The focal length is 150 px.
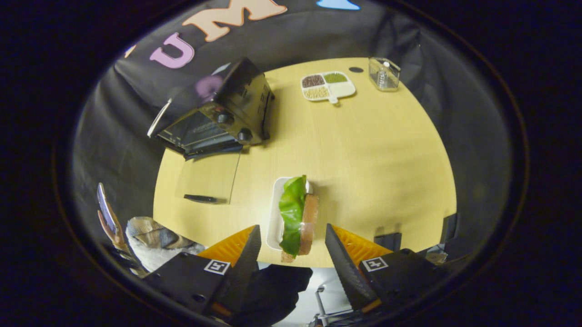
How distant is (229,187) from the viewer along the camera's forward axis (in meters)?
0.374

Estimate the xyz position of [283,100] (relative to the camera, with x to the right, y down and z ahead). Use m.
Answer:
(-0.035, -0.263, 0.445)

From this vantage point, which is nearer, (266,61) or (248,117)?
(248,117)

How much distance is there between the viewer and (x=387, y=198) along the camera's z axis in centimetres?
26.0

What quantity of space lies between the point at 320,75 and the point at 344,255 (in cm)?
56.9

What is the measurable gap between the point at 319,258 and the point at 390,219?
0.171 meters

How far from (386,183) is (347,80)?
0.388m

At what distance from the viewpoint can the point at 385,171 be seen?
28.1 cm

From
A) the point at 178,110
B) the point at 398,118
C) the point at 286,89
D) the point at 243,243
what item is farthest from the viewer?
the point at 286,89

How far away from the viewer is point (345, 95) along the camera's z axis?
1.204ft

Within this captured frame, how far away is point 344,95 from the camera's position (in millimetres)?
367

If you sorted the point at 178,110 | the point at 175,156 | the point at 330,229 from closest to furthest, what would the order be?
the point at 330,229
the point at 178,110
the point at 175,156

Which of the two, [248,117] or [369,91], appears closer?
[248,117]

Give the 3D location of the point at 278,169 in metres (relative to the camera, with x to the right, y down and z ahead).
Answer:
(-0.039, -0.001, 0.356)

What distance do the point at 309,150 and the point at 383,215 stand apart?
0.778ft

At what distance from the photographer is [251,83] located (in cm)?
31.7

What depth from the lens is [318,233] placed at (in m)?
0.272

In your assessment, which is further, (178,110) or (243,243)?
(178,110)

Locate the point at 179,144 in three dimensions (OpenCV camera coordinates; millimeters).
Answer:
(-403, -102, 403)

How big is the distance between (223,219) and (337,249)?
33.7 cm

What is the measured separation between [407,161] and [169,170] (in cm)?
87.6

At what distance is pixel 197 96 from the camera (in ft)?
0.795

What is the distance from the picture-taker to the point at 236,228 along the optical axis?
0.324m
